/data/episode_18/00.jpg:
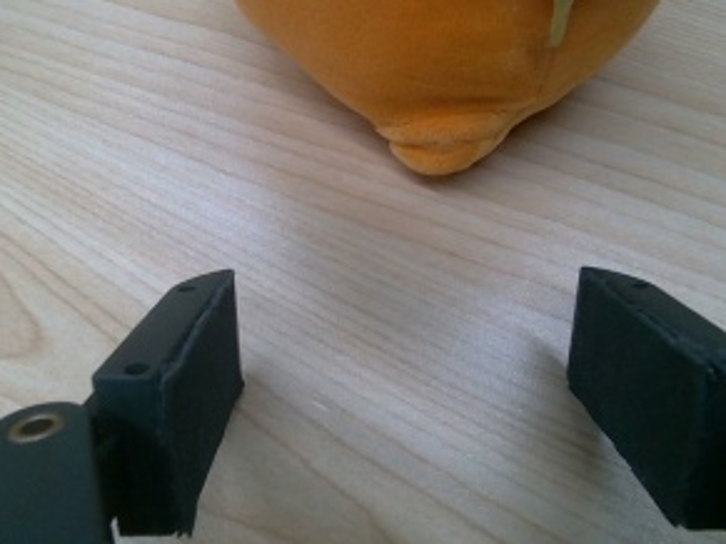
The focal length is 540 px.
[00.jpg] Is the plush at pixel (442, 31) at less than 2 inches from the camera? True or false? False.
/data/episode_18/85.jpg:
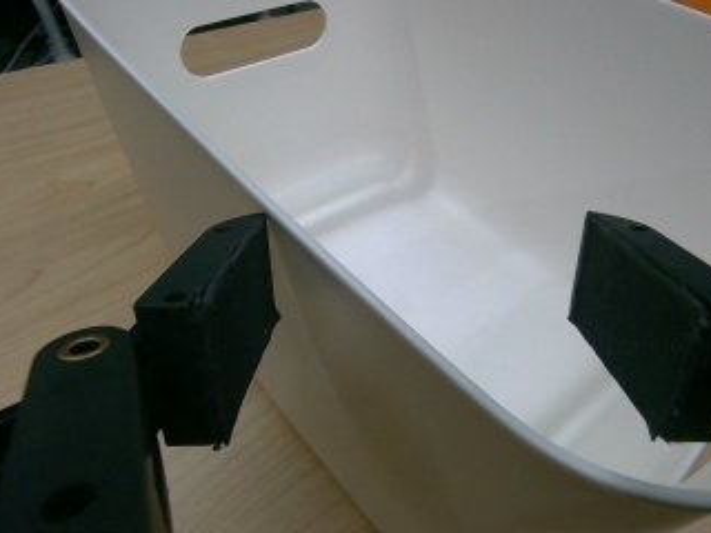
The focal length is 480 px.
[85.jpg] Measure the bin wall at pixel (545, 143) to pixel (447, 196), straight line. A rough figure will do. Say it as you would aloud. Three inches.
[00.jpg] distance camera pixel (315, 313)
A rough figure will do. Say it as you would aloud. Five inches.
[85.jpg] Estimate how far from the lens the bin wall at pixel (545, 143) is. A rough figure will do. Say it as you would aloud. Ten inches.
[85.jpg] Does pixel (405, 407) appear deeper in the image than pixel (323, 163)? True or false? False.
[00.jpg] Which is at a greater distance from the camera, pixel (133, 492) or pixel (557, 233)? Pixel (557, 233).
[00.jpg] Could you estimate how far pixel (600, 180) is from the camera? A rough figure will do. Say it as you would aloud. Five inches.
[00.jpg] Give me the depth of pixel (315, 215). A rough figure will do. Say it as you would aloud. Five inches.
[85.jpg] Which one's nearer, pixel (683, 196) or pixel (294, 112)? Pixel (683, 196).
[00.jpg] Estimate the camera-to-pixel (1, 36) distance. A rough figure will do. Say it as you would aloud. Six inches.
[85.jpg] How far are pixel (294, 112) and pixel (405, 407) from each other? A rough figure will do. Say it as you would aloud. Nine inches.
